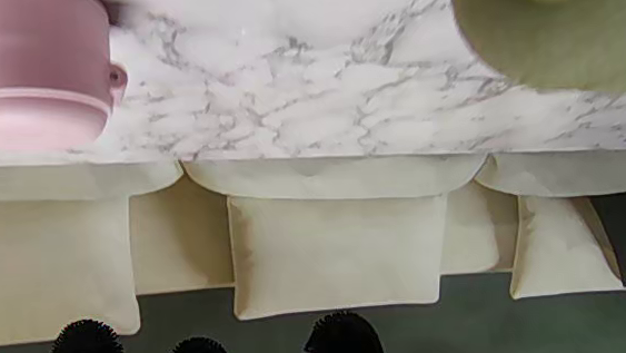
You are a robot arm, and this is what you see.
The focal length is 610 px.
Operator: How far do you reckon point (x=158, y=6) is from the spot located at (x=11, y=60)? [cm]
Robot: Approximately 6.4 cm.
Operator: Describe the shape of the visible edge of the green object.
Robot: The visible edge of the green object is a smooth, rounded curve.
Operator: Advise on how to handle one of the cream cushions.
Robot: Grip the cushion gently by an edge or corner, since it looks soft and its pale fabric could show dirt.
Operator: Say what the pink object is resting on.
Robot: The pink object is on a white marble-patterned surface with grey veins.
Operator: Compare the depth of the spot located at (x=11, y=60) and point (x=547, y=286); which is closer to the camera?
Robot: The spot located at (x=11, y=60) is closer.
